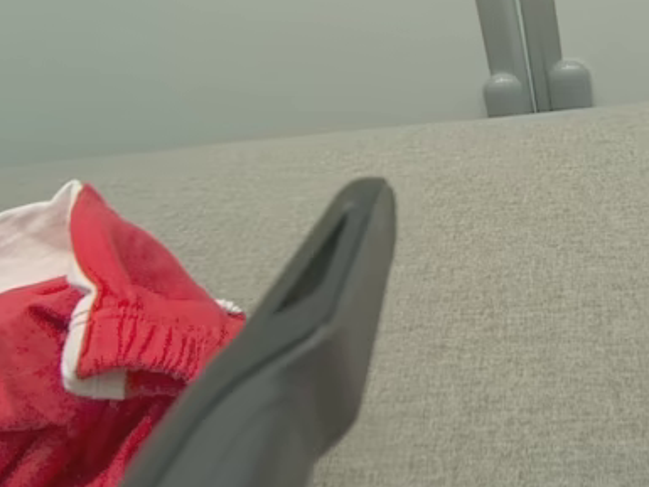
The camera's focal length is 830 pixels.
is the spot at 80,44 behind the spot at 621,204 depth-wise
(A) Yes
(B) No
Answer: A
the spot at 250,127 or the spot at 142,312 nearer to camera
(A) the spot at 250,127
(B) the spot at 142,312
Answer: B
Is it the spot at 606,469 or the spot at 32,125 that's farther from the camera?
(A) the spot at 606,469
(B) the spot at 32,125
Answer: B
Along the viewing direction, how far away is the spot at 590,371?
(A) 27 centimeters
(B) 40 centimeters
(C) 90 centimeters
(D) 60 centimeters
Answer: A
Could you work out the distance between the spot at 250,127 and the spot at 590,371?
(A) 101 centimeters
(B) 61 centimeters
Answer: B
